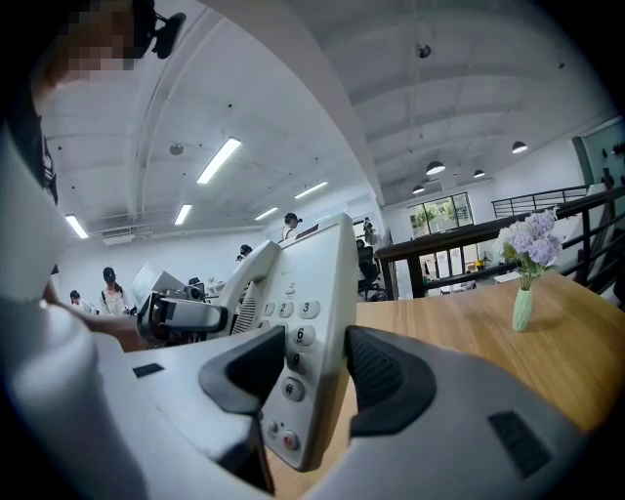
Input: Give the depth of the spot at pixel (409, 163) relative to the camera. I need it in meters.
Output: 4.23
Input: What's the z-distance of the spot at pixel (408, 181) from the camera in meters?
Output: 5.27
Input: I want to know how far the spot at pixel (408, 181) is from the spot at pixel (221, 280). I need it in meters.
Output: 8.28
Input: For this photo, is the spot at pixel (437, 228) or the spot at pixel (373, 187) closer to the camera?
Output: spot at pixel (373, 187)
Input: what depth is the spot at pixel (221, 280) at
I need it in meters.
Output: 4.55
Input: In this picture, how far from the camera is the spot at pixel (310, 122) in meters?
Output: 2.53
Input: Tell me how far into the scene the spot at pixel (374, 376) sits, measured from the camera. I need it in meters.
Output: 0.06
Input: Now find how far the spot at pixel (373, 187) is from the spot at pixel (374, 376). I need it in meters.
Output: 4.06
